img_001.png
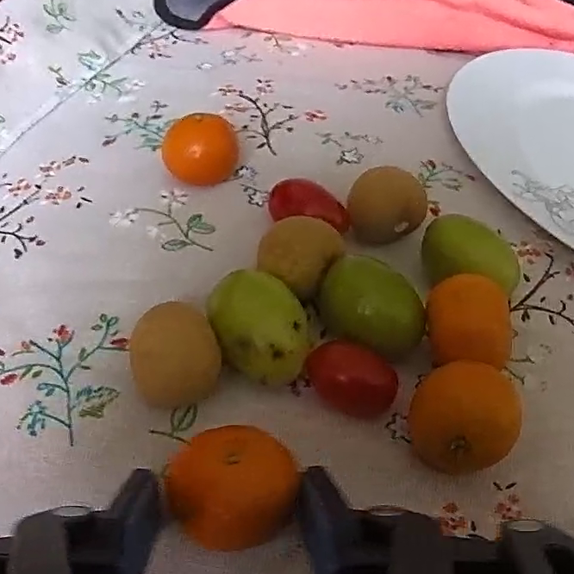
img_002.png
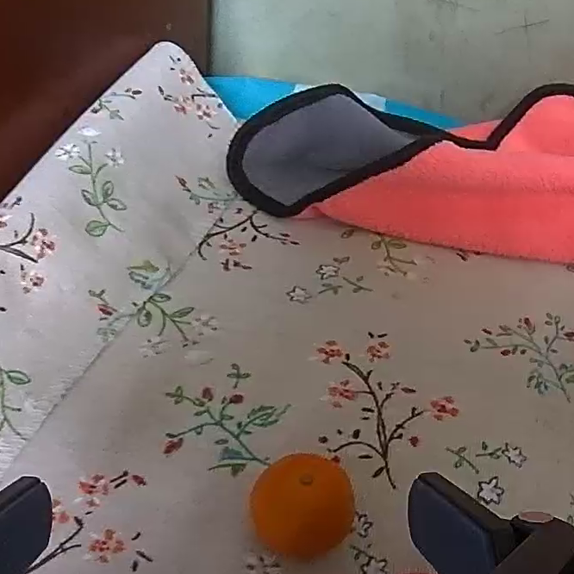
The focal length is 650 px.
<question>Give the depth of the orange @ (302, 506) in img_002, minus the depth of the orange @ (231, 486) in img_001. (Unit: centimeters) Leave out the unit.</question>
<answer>2.7</answer>
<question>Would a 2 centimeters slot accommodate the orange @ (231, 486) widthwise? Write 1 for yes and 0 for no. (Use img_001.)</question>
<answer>0</answer>
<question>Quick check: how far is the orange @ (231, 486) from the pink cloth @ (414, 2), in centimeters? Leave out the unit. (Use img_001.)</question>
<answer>31.0</answer>
